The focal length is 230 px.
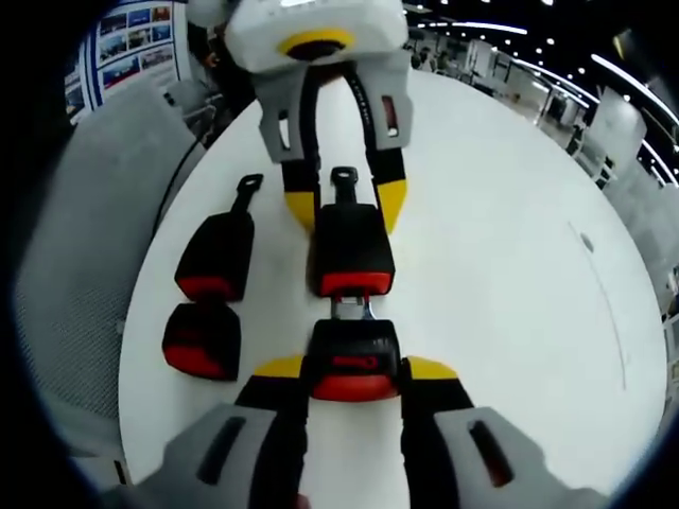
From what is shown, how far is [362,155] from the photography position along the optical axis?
26.9 cm

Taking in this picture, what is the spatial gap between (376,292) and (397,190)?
0.07m

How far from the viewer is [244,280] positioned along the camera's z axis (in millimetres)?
149

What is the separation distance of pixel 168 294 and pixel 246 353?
0.10m

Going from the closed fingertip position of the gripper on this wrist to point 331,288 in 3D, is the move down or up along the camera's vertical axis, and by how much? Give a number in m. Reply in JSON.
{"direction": "up", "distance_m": 0.043}

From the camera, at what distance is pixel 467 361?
12.9 cm

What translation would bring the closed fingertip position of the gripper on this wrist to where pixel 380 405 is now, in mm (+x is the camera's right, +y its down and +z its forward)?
(17, 26, -11)

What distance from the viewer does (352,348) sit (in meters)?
0.11

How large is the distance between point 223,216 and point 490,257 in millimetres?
242

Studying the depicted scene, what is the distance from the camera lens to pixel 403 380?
96 millimetres

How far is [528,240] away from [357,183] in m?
0.21

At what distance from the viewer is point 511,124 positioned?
525 mm

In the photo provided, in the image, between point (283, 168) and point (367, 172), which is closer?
point (283, 168)

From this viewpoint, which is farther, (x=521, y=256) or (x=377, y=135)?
(x=521, y=256)

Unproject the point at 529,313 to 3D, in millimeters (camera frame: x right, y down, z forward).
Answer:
(166, 48, 148)

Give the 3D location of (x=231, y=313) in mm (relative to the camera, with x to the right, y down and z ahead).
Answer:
(-73, 34, 129)

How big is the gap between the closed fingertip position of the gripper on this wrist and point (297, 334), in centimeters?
4.1

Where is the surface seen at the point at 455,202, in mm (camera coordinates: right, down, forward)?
(122, -65, 223)

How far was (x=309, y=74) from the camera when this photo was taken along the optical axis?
0.10 metres

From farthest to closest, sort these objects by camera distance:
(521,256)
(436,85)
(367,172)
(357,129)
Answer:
(436,85)
(357,129)
(367,172)
(521,256)

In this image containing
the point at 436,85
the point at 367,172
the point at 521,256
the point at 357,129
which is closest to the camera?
the point at 521,256

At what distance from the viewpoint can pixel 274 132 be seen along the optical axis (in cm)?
12.3

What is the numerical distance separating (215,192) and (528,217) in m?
0.40

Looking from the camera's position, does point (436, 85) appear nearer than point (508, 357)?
No

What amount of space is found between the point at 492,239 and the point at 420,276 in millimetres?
102

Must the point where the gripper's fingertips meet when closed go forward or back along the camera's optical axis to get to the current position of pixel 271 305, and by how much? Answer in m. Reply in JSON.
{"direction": "forward", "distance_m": 0.025}

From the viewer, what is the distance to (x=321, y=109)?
38.5 cm
